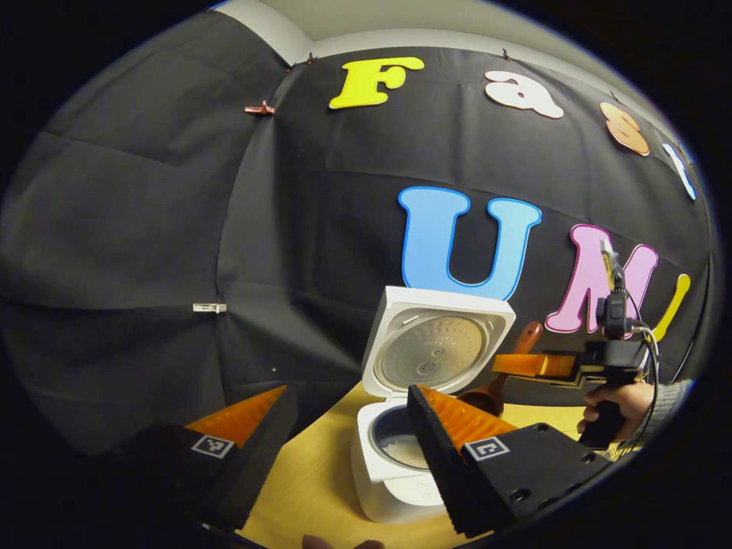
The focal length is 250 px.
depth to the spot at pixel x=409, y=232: 22 inches
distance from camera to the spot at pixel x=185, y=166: 17 inches
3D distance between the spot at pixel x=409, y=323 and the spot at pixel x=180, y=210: 23 inches
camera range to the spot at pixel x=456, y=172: 20 inches
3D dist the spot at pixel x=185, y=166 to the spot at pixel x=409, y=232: 24 inches
